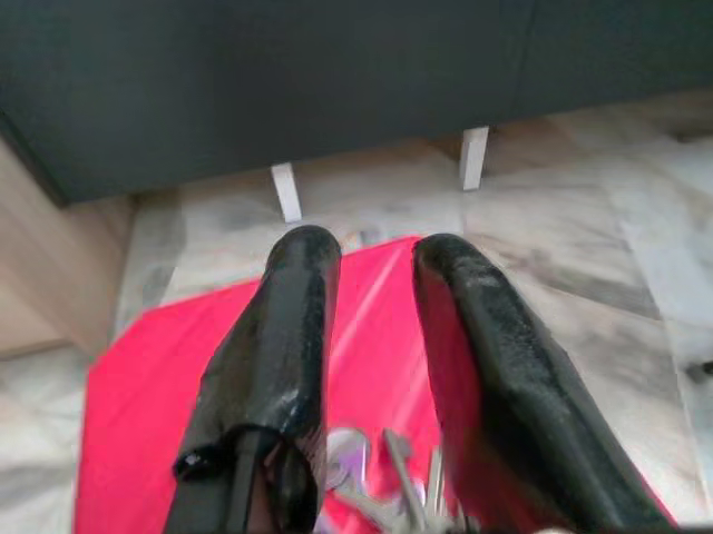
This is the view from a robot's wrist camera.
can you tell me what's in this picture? two shiny black gripper fingers point over a bright red surface with some metal keys near the bottom, and a dark piece of furniture on white legs stands on the floor behind.
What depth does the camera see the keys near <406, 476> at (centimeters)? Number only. 20.8
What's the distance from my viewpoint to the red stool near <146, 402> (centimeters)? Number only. 25.5
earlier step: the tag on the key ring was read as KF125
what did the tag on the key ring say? the tag said KF125.
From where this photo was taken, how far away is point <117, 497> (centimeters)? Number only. 22.0
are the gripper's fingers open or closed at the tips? open, with a gap between them
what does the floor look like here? it's a pale, marble-look floor with grey and brownish streaks.
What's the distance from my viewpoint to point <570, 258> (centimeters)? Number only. 87.8
